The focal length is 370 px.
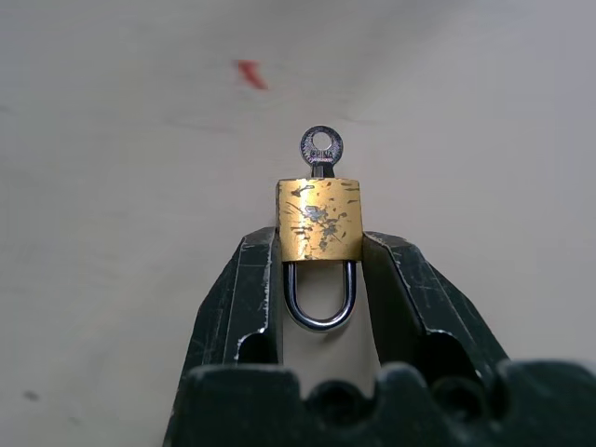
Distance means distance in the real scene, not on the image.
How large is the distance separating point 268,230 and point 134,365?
49 mm

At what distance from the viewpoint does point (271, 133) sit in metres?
0.121

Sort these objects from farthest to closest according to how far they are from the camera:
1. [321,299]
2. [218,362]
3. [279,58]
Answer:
[279,58] > [321,299] > [218,362]

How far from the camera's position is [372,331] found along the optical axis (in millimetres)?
96

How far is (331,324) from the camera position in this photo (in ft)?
0.322

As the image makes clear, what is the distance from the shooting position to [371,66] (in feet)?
0.452

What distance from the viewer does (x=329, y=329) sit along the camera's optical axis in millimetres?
98

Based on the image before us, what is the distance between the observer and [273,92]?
0.128 metres

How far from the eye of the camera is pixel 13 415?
0.085 m

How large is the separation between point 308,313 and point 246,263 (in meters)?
0.036

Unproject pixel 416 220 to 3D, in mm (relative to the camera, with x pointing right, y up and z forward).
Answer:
(37, 1, 113)

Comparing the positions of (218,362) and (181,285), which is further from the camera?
(181,285)

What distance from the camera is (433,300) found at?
6.8cm

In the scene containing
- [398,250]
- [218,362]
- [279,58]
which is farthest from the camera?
[279,58]

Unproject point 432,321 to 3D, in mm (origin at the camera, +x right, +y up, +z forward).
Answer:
(24, -18, 64)

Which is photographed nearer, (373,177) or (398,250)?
(398,250)

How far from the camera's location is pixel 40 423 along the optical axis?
8.5cm

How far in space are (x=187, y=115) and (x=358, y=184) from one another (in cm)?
6.2

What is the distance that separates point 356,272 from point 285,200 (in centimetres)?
3.2

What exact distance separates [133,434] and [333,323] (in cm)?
5.6

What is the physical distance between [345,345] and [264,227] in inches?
1.55

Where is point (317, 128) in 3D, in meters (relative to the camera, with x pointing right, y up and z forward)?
(0.006, 0.031, 0.119)

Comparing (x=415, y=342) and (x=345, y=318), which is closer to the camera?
(x=415, y=342)
